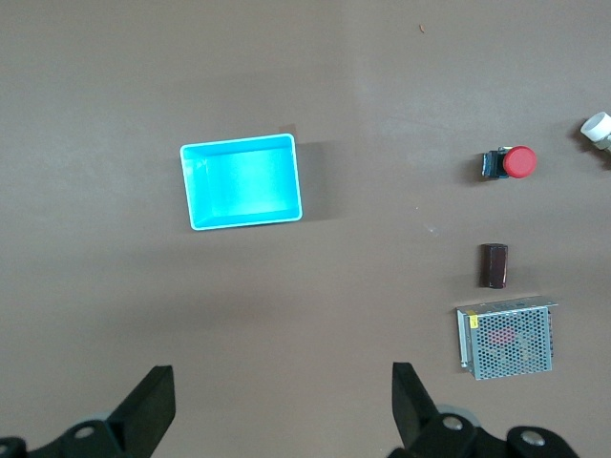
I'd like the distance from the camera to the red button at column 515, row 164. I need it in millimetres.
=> It's about 457 millimetres away.
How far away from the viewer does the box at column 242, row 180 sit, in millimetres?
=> That's 536 millimetres.
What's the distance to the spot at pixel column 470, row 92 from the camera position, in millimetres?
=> 512 millimetres.
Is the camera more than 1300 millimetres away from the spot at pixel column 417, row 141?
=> no
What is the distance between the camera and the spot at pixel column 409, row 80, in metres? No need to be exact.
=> 0.51 metres.
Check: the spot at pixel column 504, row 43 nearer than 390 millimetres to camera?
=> no
